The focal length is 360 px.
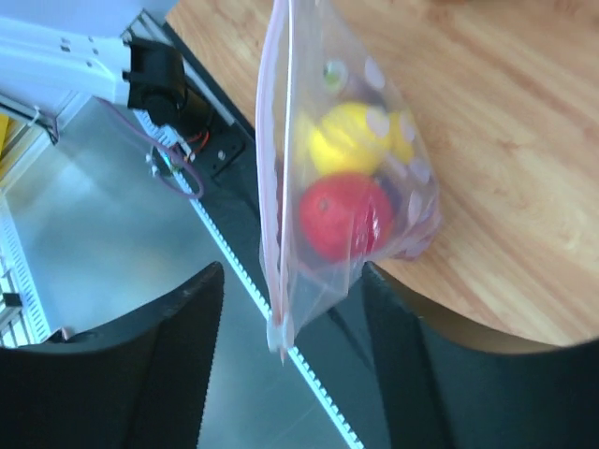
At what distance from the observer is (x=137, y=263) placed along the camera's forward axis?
56.1cm

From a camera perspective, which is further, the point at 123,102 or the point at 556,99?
the point at 123,102

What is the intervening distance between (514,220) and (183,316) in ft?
1.245

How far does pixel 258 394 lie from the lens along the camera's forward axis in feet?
1.443

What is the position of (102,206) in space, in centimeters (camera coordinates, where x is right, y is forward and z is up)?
(-33.2, 62.0, 2.9)

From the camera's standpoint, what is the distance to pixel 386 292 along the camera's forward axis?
0.113 m

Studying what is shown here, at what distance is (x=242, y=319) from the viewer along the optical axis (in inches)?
18.48

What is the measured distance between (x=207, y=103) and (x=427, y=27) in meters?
0.323

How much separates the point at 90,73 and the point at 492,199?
0.468 meters

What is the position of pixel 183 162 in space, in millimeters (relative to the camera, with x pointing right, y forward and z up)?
(-171, 556, 93)

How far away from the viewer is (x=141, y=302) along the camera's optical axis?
0.541 metres

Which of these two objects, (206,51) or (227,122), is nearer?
(227,122)

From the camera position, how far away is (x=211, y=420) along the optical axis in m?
0.457

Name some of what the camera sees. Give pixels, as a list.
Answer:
- bag (348, 159)

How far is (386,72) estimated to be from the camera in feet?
1.532

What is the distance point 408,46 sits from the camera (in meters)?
0.462

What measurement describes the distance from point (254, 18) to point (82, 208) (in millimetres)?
439
